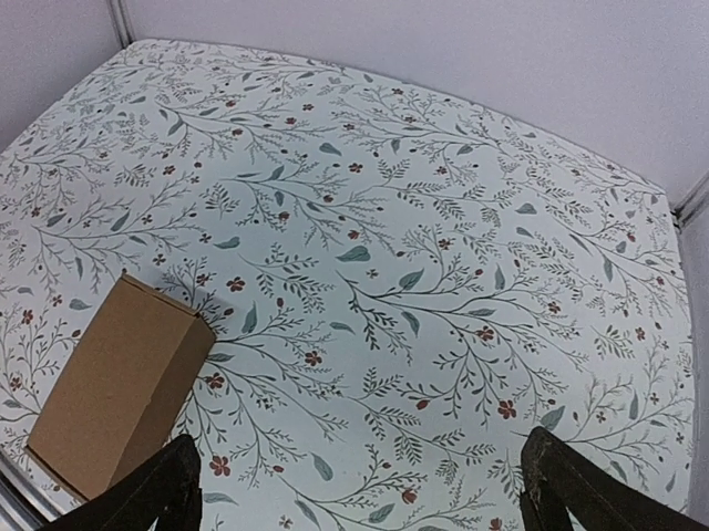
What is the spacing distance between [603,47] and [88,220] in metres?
0.717

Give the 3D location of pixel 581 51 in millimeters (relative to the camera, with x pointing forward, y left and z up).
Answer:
(410, -318, 299)

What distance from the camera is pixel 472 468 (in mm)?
275

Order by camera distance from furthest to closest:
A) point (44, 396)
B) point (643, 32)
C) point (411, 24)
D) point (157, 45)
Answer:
point (157, 45) > point (411, 24) > point (643, 32) > point (44, 396)

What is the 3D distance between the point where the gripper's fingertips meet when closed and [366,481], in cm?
21.2

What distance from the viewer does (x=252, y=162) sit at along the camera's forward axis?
0.442 m

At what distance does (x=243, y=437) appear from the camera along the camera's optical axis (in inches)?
10.94

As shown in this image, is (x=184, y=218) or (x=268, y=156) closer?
(x=184, y=218)

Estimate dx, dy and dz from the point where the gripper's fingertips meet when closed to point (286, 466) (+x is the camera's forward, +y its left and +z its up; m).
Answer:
(0.175, 0.057, -0.110)

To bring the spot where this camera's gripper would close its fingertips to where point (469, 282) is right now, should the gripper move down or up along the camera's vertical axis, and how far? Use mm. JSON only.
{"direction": "up", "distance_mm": 33}

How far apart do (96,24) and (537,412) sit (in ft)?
3.308

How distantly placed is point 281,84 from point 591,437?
24.25 inches

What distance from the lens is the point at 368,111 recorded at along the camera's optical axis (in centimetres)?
51.1

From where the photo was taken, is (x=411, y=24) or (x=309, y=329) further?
(x=411, y=24)

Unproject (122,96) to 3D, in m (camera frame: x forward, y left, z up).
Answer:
(0.519, 0.400, 0.285)

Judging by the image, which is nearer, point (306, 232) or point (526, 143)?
point (306, 232)

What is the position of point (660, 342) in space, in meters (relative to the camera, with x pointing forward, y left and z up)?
(0.346, -0.367, -0.096)

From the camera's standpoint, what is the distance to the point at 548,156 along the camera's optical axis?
497 mm

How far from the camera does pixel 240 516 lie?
0.242m

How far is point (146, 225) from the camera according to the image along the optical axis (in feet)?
1.252

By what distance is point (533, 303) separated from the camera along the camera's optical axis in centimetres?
36.4

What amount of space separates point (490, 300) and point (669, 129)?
1.434ft

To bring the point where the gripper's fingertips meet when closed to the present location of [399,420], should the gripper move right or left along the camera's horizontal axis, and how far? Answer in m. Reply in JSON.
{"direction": "right", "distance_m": 0.035}

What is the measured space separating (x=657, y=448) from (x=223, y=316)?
471 mm

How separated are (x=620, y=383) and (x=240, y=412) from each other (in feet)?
1.240

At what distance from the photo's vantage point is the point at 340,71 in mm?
569

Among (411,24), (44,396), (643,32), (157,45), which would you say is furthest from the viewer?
(157,45)
